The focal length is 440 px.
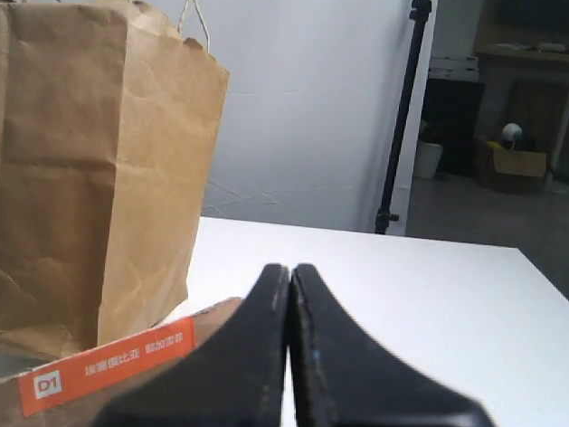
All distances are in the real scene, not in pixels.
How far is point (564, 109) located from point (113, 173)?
163.62 inches

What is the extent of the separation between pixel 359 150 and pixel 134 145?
2.279 ft

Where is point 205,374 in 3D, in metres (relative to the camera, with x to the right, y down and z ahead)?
(-0.011, 0.023, 0.065)

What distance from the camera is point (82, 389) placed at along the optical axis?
169 mm

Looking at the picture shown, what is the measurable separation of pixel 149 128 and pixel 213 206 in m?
0.646

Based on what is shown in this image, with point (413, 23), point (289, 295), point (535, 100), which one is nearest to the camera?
point (289, 295)

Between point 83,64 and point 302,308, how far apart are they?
290 millimetres

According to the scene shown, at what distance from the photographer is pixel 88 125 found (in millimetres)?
312

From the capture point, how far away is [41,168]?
30.7cm

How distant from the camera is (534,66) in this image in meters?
3.672

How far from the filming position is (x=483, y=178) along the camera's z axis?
140.08 inches

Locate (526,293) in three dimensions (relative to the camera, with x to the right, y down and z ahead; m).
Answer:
(0.315, 0.104, 0.594)

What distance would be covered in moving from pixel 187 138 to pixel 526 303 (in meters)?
0.462

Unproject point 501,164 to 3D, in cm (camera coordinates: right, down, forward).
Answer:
(166.3, -38.0, 343.7)

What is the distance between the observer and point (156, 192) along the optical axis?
14.52 inches

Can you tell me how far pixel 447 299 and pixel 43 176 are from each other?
1.516 feet

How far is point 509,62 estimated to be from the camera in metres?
3.724

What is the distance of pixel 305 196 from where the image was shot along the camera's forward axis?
998mm

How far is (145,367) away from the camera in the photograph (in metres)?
0.184

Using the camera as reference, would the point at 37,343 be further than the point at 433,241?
No

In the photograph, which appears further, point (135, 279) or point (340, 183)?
point (340, 183)

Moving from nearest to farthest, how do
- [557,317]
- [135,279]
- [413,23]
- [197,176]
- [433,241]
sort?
[135,279] < [197,176] < [557,317] < [433,241] < [413,23]

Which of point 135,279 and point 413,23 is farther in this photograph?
point 413,23
